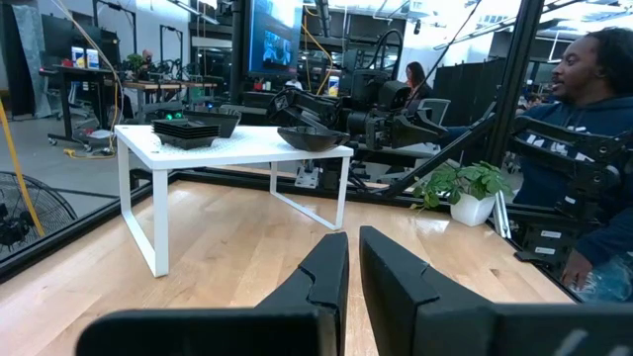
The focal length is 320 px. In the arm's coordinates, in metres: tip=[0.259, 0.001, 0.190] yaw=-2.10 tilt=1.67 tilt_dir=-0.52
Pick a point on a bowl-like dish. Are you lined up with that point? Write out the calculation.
Bowl-like dish: pixel (312, 136)
Where the gripper would land if lowered straight down: below the picture
Offset right in the picture ≈ -0.022 m
Offset up in the picture ≈ 0.397 m
Picture right, in the arm's axes = (cos(yaw), sin(yaw)) = (cos(-2.10), sin(-2.10)) = (-0.505, -0.863)
Picture up, in the arm's axes = (-sin(yaw), cos(yaw)) = (0.863, -0.505)
Move = offset right · picture right + offset up · picture up = -0.022 · (-0.505, -0.863) + 0.397 · (0.863, -0.505) = (0.354, -0.181) m
New position = tip + move = (0.259, 0.001) + (0.354, -0.181) = (0.613, -0.180) m
Distance to move = √(0.354² + (-0.181)²) = 0.398 m
Lined up (within 0.02 m)? 0.398 ≥ 0.02, so no
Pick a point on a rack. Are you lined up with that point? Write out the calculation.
Rack: pixel (161, 222)
Where the gripper would land if lowered straight down: below the picture
Offset right in the picture ≈ -0.186 m
Offset up in the picture ≈ 0.251 m
Picture right, in the arm's axes = (cos(yaw), sin(yaw)) = (cos(-2.10), sin(-2.10)) = (-0.505, -0.863)
Picture up, in the arm's axes = (-sin(yaw), cos(yaw)) = (0.863, -0.505)
Move = offset right · picture right + offset up · picture up = -0.186 · (-0.505, -0.863) + 0.251 · (0.863, -0.505) = (0.311, 0.034) m
New position = tip + move = (0.259, 0.001) + (0.311, 0.034) = (0.570, 0.035) m
Distance to move = √(0.311² + 0.034²) = 0.313 m
Lined up (within 0.02 m)? 0.313 ≥ 0.02, so no
